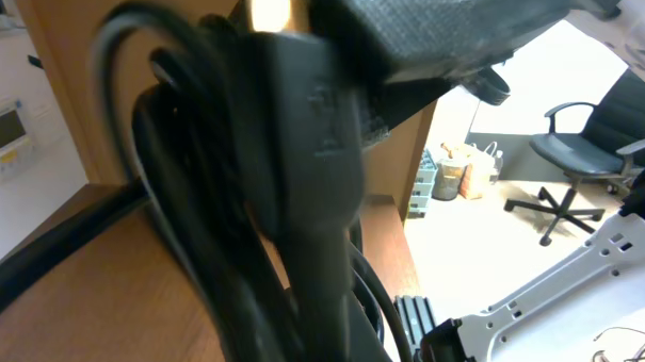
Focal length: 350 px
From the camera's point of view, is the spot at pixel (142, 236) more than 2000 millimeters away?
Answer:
No
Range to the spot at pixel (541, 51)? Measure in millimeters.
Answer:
Around 2122 millimeters
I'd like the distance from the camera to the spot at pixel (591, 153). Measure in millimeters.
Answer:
Around 1994 millimeters
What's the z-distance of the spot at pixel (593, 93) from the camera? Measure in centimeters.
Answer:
Around 224 centimeters
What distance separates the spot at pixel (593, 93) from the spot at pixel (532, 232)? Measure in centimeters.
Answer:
Around 101 centimeters
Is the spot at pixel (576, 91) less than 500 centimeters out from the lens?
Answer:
Yes
